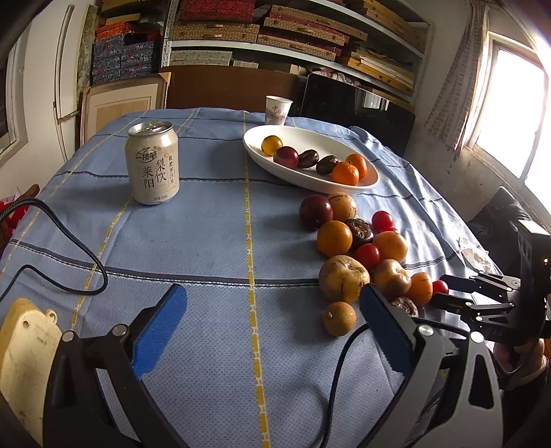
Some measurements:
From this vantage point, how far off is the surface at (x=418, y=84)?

1157 mm

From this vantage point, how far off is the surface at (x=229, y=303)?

162 mm

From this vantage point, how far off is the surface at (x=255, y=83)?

1100 mm

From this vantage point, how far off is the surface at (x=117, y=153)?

297 mm

